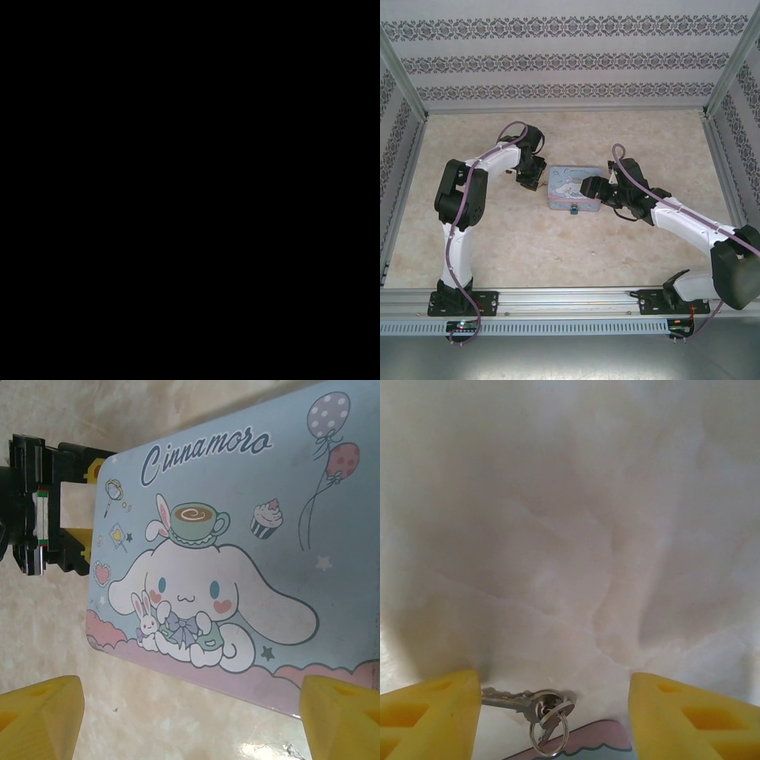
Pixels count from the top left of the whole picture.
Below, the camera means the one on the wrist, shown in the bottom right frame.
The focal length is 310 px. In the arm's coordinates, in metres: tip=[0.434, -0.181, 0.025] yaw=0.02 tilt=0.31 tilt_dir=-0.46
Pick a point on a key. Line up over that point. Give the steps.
Key: at (512, 699)
Going straight down, the gripper lands at: (548, 665)
Gap right in the picture ≈ -0.012 m
Gap up in the picture ≈ -0.014 m
Picture right, in the arm's axes = (cos(yaw), sin(yaw)) = (cos(0.02), sin(0.02)) = (1.000, 0.020)
Picture up, in the arm's axes = (-sin(yaw), cos(yaw)) = (-0.020, 1.000)
Move = gap right · picture right + gap up · picture up = -0.012 · (1.000, 0.020) + (-0.014) · (-0.020, 1.000) = (-0.012, -0.014) m
New position = tip + move = (0.434, -0.181) + (-0.012, -0.014) = (0.422, -0.195) m
Distance to move = √((-0.012)² + (-0.014)²) = 0.018 m
Already lined up (within 0.02 m)? 0.018 < 0.02, so yes
